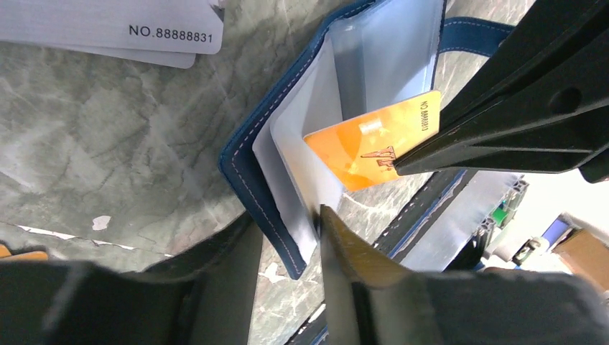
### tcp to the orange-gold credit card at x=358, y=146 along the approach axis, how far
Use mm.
17 mm.

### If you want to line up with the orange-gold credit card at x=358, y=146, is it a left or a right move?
Right.

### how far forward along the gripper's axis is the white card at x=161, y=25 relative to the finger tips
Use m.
0.010 m.

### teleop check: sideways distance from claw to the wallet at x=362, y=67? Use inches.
Right by 1.4 in.

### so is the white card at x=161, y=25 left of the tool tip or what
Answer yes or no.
Yes.

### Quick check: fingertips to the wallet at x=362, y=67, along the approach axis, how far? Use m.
0.056 m.

